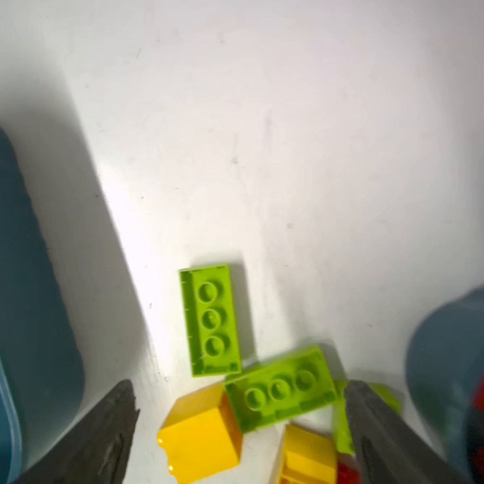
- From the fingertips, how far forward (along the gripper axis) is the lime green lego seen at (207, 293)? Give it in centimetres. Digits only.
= 7.9
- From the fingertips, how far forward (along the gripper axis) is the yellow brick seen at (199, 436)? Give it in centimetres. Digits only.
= 2.8
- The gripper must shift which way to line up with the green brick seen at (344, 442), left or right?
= right
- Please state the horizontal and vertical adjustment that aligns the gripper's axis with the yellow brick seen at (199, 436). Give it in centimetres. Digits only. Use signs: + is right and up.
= [-2.0, -7.4]
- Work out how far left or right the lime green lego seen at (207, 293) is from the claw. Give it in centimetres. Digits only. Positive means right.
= -1.7
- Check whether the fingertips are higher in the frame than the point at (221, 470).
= yes
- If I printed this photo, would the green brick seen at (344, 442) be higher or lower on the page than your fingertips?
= lower
